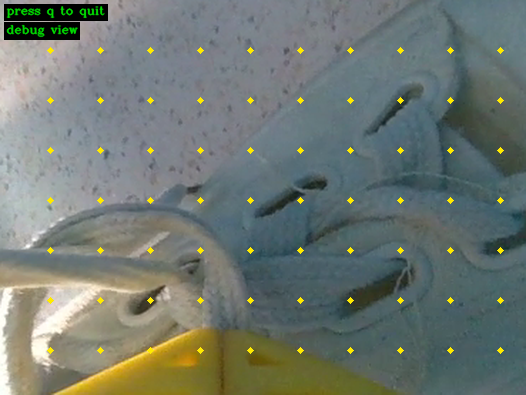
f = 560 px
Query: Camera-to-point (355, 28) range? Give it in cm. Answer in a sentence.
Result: That's 19.0cm.
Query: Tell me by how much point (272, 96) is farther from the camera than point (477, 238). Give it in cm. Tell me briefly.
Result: 9.5cm.
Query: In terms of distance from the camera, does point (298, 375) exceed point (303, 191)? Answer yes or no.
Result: No
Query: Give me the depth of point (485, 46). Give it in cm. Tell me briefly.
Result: Roughly 12.3cm.
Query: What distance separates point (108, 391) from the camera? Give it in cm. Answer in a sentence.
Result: Point (108, 391) sits about 7.1cm away.
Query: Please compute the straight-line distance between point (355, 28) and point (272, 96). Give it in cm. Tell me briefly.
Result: 3.7cm
